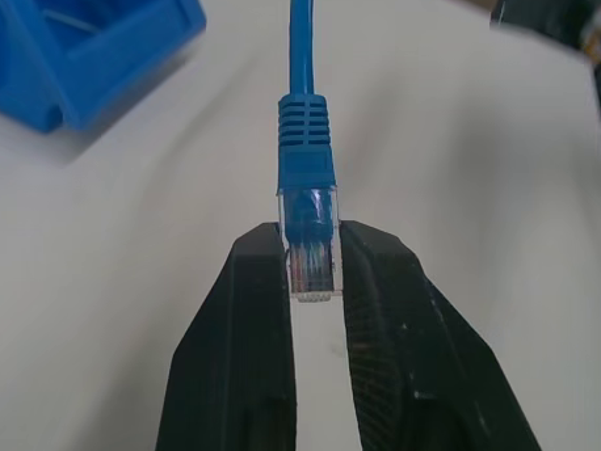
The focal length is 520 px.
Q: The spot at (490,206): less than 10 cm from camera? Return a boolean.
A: False
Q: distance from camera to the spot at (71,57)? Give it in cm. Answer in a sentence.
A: The z-distance from the camera to the spot at (71,57) is 19.4 cm.
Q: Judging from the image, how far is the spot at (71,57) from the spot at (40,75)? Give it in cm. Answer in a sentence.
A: The real-world distance between the spot at (71,57) and the spot at (40,75) is approximately 1.4 cm.
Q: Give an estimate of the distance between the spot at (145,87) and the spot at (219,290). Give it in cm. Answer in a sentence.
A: The 3D distance between the spot at (145,87) and the spot at (219,290) comes to 23.8 cm.
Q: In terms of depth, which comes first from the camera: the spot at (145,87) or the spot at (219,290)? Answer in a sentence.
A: Comparing the spot at (145,87) and the spot at (219,290), the smaller distance from the camera belongs to the spot at (219,290).
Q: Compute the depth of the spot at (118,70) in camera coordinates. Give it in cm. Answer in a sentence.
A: The spot at (118,70) has a depth from the camera of 22.2 cm.
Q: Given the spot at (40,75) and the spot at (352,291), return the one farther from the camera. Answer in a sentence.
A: Comparing the spot at (40,75) with the spot at (352,291), the object at greater depth is the spot at (40,75).
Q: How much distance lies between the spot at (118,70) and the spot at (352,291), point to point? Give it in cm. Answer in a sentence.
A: Taking depth into account, the spot at (118,70) and the spot at (352,291) are 18.2 cm apart.
